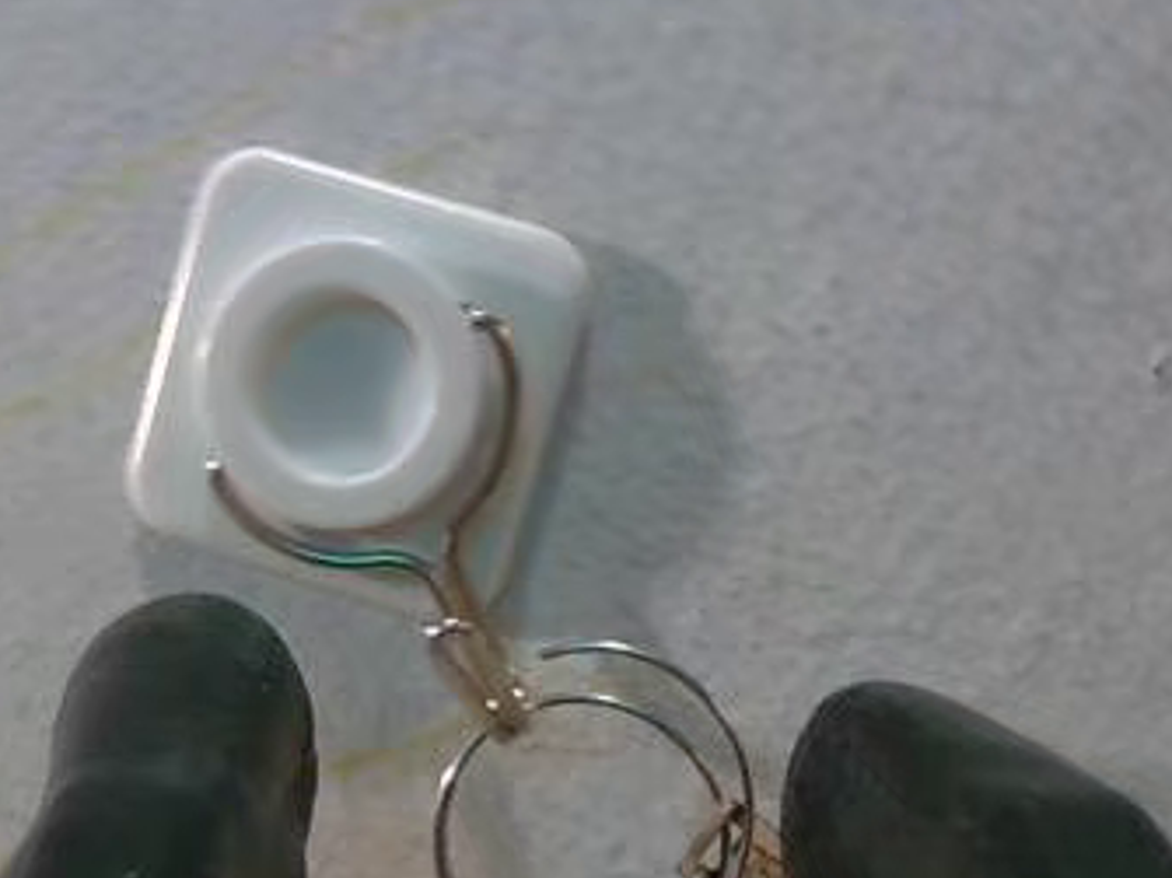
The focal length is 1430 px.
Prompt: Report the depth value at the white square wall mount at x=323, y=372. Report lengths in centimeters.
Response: 15.0cm

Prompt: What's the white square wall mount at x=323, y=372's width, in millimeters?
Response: 43mm

